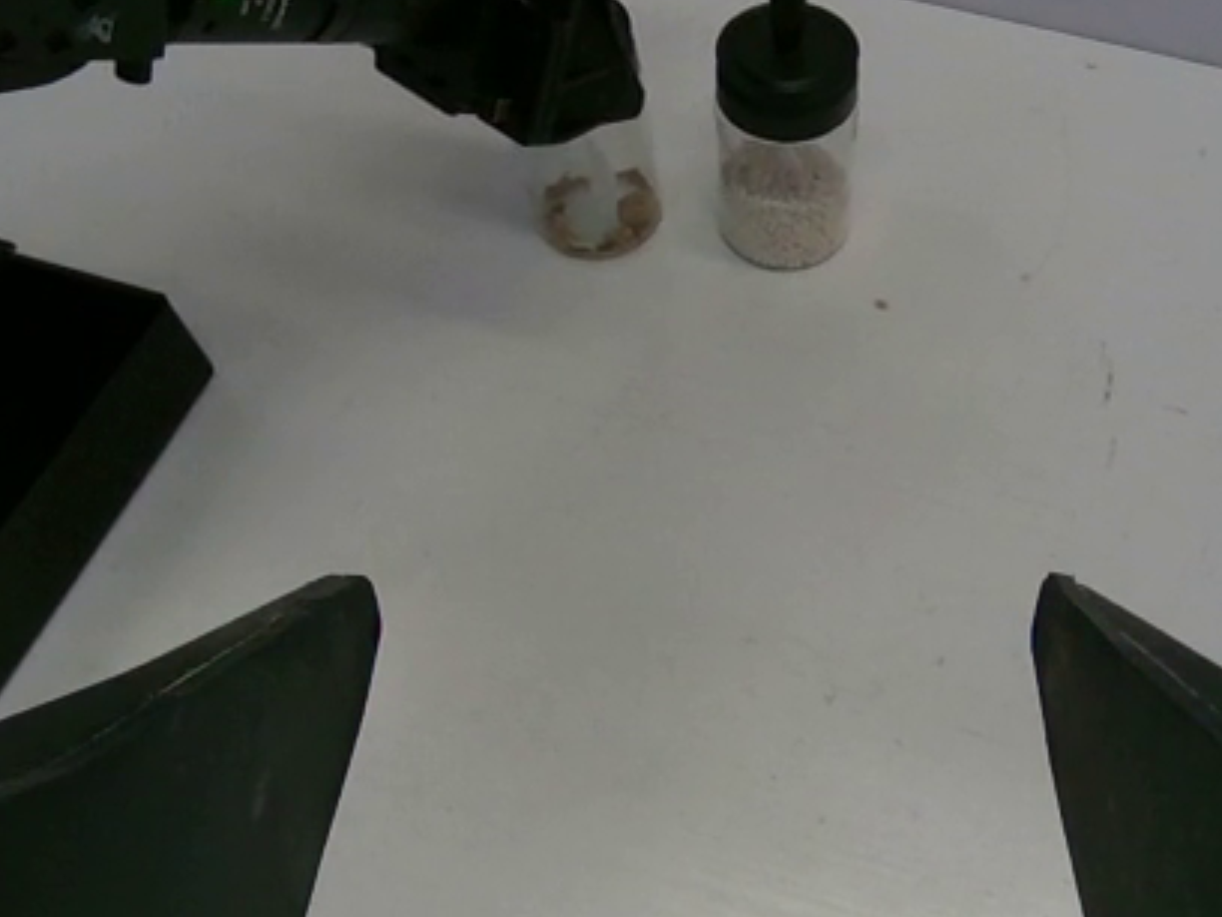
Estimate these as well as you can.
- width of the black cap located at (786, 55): 6 centimetres
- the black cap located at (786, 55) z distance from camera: 49 centimetres
